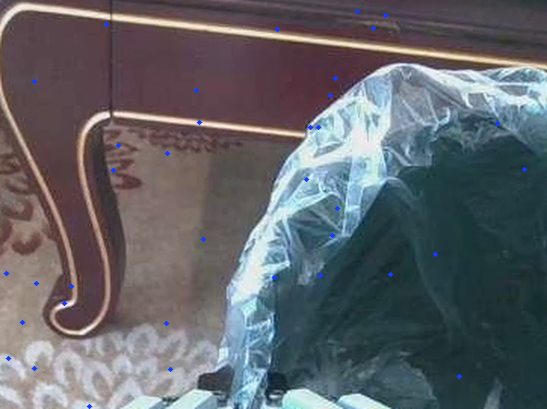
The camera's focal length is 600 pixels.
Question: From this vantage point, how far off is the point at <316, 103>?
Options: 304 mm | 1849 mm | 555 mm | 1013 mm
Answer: 555 mm

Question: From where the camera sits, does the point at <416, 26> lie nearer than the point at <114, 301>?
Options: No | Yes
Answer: Yes

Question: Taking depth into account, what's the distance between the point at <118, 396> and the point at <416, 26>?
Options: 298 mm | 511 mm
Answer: 511 mm

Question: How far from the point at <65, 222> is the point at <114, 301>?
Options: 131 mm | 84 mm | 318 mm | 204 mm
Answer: 131 mm

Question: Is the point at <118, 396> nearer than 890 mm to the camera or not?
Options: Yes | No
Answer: Yes

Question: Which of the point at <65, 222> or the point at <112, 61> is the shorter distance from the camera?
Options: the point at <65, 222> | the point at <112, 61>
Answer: the point at <112, 61>

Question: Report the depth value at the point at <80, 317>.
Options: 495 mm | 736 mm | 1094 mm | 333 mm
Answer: 736 mm

